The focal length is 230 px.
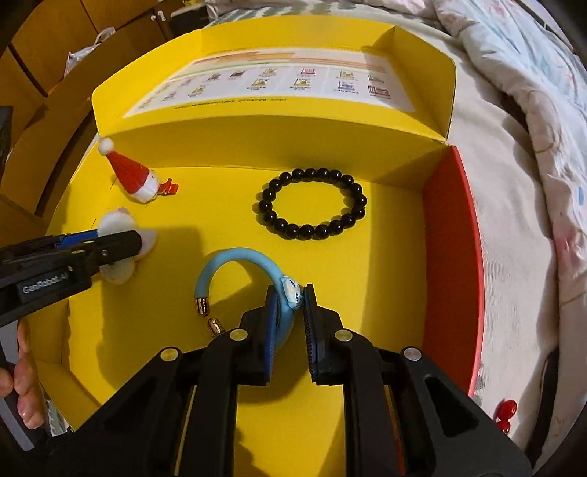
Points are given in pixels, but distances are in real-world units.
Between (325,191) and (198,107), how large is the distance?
0.12 metres

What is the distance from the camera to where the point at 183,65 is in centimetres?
24.4

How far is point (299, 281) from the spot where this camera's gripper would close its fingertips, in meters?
0.01

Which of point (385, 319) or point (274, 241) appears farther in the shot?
point (274, 241)

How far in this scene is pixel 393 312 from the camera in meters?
0.12

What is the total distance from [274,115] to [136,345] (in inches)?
7.45

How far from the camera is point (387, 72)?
0.564 ft

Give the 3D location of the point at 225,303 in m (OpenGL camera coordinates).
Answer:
(-0.040, -0.042, -0.133)

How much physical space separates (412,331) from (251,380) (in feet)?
0.34

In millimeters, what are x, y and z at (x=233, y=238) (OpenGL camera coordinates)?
(-38, -2, -152)

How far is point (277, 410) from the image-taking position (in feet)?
0.34

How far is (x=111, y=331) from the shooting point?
13.2 centimetres

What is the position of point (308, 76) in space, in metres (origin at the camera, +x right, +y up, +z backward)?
(0.016, 0.138, -0.161)

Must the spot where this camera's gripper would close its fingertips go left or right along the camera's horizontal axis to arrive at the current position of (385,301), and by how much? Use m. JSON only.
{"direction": "right", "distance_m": 0.057}

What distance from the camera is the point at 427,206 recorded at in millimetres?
142

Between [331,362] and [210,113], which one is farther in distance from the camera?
[210,113]

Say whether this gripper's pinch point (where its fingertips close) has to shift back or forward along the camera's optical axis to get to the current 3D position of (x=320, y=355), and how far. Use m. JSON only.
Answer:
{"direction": "back", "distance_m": 0.060}

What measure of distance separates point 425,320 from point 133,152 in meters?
0.29

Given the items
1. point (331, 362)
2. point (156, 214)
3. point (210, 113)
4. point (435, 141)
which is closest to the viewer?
point (331, 362)

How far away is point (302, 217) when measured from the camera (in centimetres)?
15.4

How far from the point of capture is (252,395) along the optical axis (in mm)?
108

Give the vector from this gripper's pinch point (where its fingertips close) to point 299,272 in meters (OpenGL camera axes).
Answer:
(0.005, 0.014, -0.008)

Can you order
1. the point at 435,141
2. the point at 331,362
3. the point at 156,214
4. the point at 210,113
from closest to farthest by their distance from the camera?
the point at 331,362 < the point at 435,141 < the point at 210,113 < the point at 156,214

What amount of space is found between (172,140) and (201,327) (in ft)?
0.49

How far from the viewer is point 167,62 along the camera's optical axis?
21.4 centimetres

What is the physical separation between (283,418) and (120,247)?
148 mm

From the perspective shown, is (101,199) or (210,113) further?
(101,199)
